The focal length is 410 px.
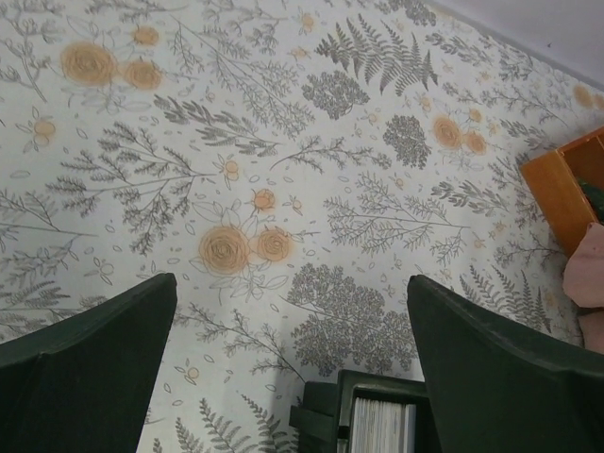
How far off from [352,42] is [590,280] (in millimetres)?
344

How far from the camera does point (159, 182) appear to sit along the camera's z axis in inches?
12.31

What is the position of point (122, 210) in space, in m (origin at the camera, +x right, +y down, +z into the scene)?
(-0.132, -0.011, 0.296)

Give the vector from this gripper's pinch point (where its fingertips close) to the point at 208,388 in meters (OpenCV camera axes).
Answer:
(-0.063, 0.094, 0.135)

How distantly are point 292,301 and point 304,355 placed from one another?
0.043 metres

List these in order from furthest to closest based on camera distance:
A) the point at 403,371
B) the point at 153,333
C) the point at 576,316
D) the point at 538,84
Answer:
1. the point at 538,84
2. the point at 576,316
3. the point at 403,371
4. the point at 153,333

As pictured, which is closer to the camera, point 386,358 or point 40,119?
point 40,119

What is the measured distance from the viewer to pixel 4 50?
0.296 m

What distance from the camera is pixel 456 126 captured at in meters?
0.464

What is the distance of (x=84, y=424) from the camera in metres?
0.085

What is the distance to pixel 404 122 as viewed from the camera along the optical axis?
0.434m

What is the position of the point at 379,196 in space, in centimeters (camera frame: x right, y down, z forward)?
(7.5, -2.8, 39.2)

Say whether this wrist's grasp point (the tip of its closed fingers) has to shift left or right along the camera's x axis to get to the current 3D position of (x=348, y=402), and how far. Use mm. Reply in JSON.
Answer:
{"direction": "right", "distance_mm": 31}

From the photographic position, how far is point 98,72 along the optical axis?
31.9 cm

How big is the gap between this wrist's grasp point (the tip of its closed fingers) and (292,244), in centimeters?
19.2

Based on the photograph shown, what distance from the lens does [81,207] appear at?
11.24 inches

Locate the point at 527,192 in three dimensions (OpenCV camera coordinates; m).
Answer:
(0.265, -0.039, 0.478)

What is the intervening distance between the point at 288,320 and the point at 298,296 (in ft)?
0.069

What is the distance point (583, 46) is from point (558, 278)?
361 millimetres

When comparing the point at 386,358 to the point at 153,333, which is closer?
the point at 153,333

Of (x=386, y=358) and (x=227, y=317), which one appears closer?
(x=227, y=317)

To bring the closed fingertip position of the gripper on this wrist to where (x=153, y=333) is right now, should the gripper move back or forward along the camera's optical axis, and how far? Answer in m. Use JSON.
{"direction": "back", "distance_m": 0.023}

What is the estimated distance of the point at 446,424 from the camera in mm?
112

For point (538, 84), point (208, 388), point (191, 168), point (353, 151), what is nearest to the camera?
point (208, 388)

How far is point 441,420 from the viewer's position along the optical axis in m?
0.116

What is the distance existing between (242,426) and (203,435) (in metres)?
0.027

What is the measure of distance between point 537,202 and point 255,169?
346 millimetres
